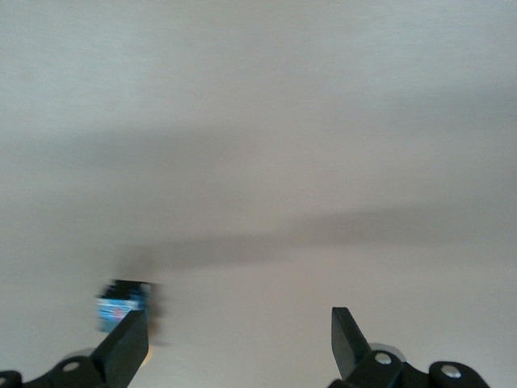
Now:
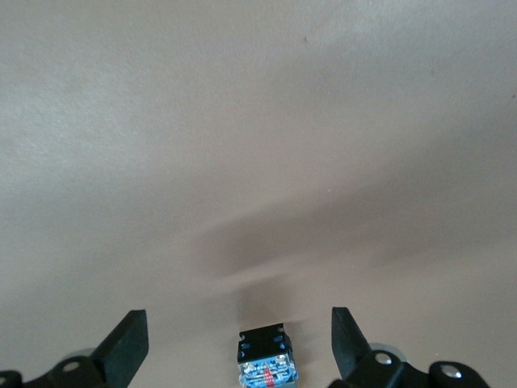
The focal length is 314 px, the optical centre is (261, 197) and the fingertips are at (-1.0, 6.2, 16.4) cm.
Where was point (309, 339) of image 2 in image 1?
[165, 299]
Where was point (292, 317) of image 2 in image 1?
[156, 280]
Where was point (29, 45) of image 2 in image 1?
out of view
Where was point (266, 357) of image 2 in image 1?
[119, 300]
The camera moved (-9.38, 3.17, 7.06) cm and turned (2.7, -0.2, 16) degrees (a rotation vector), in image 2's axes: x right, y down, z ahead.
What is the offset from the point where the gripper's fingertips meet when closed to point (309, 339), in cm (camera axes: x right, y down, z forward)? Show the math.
In image 1: (165, 299)
Lens distortion: small
With the camera's turn undone = (165, 299) rotated by (-2.7, 0.2, -16) degrees = (199, 338)
Disparity in x = 199 - 309 = -110 px
Pixels from centre = 199 - 261 = -62 px
Depth = (focal length * move right - pixels from centre * move ahead) / disparity = (314 * (-9.38) - (-62) * 7.06) / (-110) = (-2945.32 - (-437.72)) / (-110) = -2507.6 / (-110) = 22.8 cm
Right of the camera = (x - centre x) * depth / focal length = (309 - 261) * 22.8 / 314 = 3.5 cm
Down from the camera = (y - centre y) * depth / focal length = (339 - 197) * 22.8 / 314 = 10.3 cm
Offset = (right, down, depth) - fingertips = (3.5, 10.3, 22.8) - (-1.0, 6.2, 16.4) = (4.5, 4.1, 6.4) cm
Would the fingertips close on that exact spot? no
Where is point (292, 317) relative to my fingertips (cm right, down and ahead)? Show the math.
In image 1: (156, 280)
Lens distortion: small
With the camera's turn undone = (156, 280) rotated by (-2.7, 0.2, -16) degrees = (185, 322)
Disparity in x = 185 - 292 = -107 px
Pixels from centre = 185 - 261 = -76 px
Depth = (focal length * move right - pixels from centre * move ahead) / disparity = (314 * (-9.38) - (-76) * 7.06) / (-107) = (-2945.32 - (-536.56)) / (-107) = -2408.76 / (-107) = 22.5 cm
Right of the camera = (x - centre x) * depth / focal length = (292 - 261) * 22.5 / 314 = 2.2 cm
Down from the camera = (y - centre y) * depth / focal length = (317 - 197) * 22.5 / 314 = 8.6 cm
Offset = (right, down, depth) - fingertips = (2.2, 8.6, 22.5) - (-1.0, 6.2, 16.4) = (3.2, 2.4, 6.1) cm
Would the fingertips close on that exact spot? no
